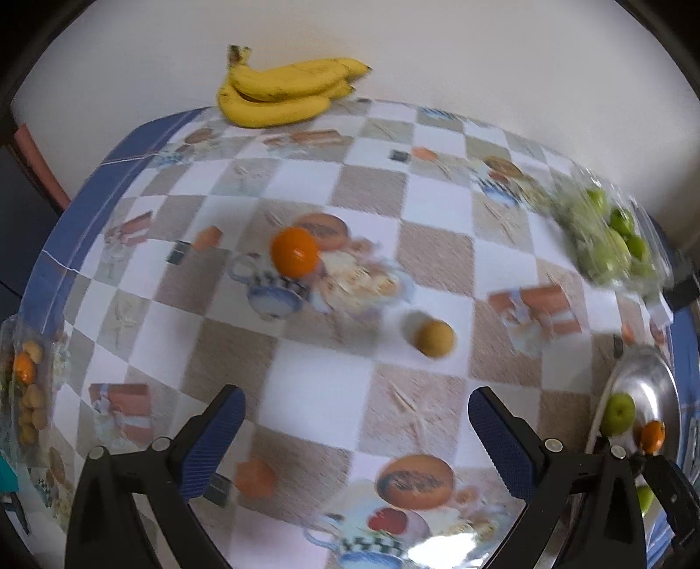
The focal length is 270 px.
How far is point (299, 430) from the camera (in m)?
0.156
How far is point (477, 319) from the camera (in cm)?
18.5
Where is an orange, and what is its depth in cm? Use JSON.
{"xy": [292, 250], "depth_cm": 17.1}
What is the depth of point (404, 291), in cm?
19.4
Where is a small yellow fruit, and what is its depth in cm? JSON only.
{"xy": [436, 338], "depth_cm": 16.0}
